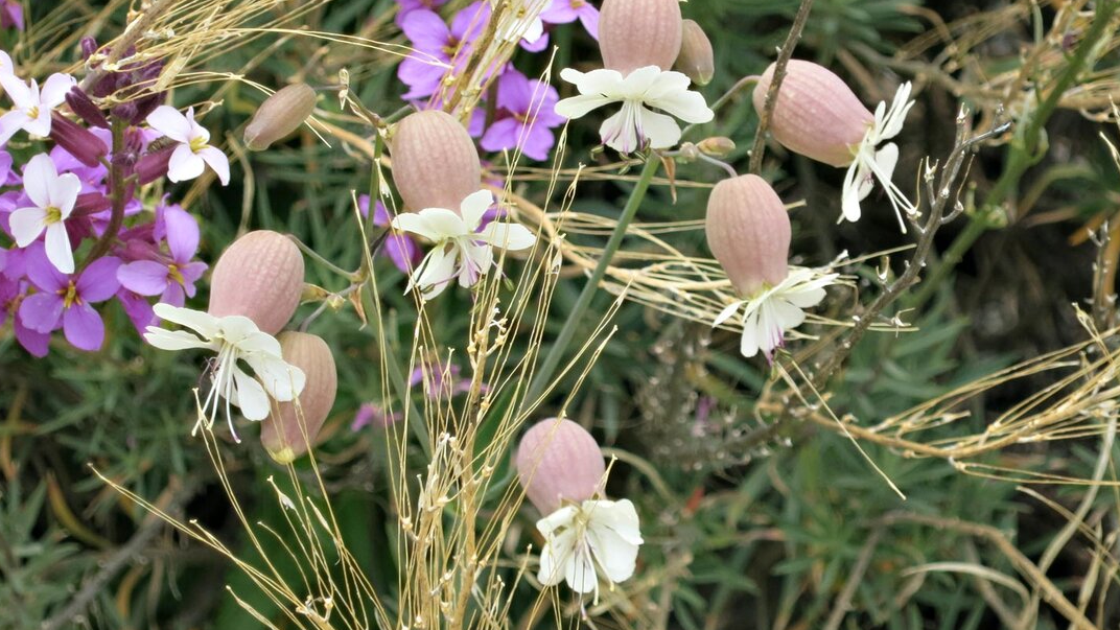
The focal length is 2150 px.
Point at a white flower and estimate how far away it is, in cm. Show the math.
Position in the image: (229, 355)
Endpoints: (156, 307), (287, 402)
Size in the image = √((287 - 156)² + (402 - 307)²) = 162 px
Real size ≈ 2.1 cm
Depth = focal length × real size / size in the image = 2150 × 2.1 / 162 = 27.9 cm
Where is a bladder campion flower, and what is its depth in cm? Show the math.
Position in the image: (577, 509)
Endpoints: (543, 420), (598, 595)
Size in the image = √((598 - 543)² + (595 - 420)²) = 183 px
Real size ≈ 2.4 cm
Depth = focal length × real size / size in the image = 2150 × 2.4 / 183 = 28.2 cm
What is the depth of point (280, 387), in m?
0.28
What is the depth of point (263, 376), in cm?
27.8
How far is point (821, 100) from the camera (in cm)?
28.9
